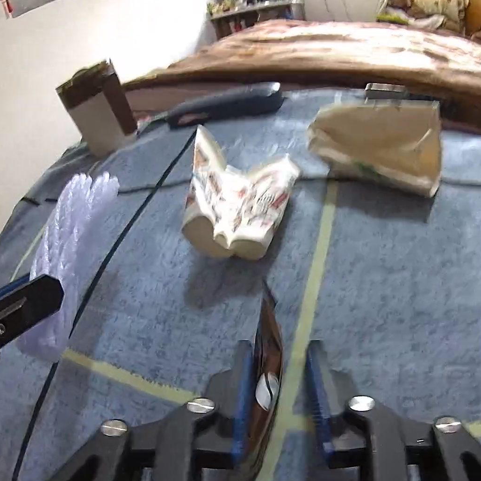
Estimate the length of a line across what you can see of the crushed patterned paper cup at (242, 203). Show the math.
Physical size ≈ 5.3 cm
Edge pixels: (190, 185), (282, 217)
Size in the image = √((282 - 190)² + (217 - 185)²) = 97 px
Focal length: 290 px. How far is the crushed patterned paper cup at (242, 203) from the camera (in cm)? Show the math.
Distance from the camera = focal length × physical size / size in the image = 290 × 5.3 / 97 = 15.8 cm
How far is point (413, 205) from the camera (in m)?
0.16
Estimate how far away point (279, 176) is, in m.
0.17
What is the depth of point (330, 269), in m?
0.15
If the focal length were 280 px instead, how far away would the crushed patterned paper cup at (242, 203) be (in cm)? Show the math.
Distance from the camera = focal length × physical size / size in the image = 280 × 5.3 / 97 = 15.3 cm
